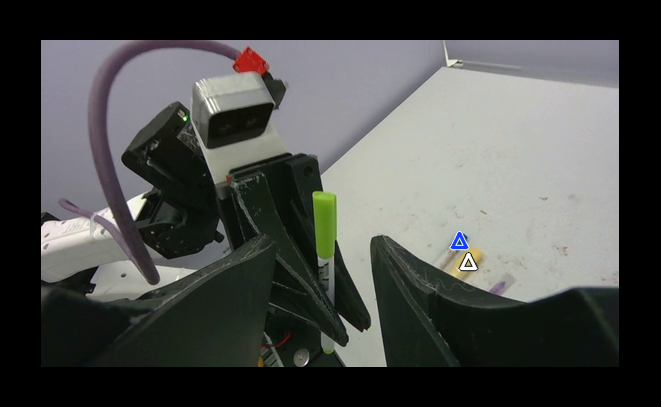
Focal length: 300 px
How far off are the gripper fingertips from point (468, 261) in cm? 38.8
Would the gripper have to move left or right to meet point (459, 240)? right
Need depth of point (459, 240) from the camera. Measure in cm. 49.0
